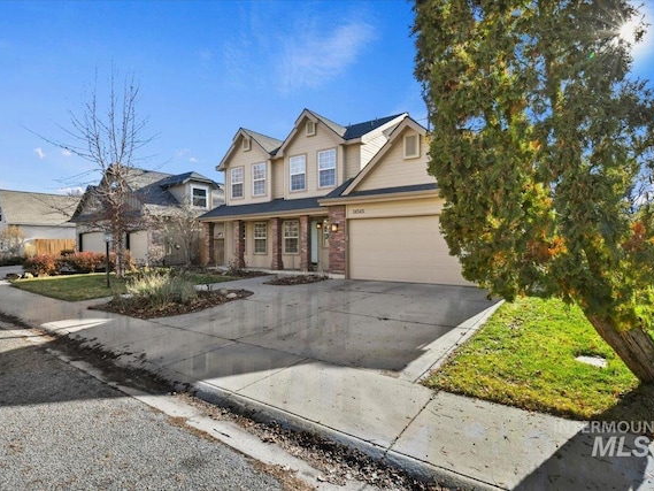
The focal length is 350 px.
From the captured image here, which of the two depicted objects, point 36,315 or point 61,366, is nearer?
point 61,366

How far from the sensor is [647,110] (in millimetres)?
3169

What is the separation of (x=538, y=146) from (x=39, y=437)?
18.7 ft

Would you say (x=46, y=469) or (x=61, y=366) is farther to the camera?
(x=61, y=366)

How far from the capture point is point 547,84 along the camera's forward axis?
3.59 meters

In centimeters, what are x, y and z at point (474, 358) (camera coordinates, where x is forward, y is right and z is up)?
(489, 209, -160)

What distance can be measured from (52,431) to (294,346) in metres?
3.18

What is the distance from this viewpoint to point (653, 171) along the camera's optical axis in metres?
3.35

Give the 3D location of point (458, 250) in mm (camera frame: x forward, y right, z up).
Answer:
(4513, 1714, -60)

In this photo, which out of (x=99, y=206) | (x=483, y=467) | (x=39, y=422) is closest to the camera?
(x=483, y=467)

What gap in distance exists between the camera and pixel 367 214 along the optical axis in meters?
13.0

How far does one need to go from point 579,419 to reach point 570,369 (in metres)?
1.29

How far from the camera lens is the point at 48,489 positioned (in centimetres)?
256

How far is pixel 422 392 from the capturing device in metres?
3.99

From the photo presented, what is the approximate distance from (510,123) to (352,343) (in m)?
3.93

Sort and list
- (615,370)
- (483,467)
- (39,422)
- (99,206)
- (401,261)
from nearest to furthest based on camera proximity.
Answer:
(483,467)
(39,422)
(615,370)
(401,261)
(99,206)

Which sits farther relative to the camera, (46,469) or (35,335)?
(35,335)

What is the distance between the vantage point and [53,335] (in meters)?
7.27

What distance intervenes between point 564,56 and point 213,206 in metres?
23.5

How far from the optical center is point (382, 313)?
7.75 m

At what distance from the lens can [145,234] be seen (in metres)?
20.9

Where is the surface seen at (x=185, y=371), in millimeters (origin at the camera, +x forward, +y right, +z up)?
(4890, -2002, -1790)

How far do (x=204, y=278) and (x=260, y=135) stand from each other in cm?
926
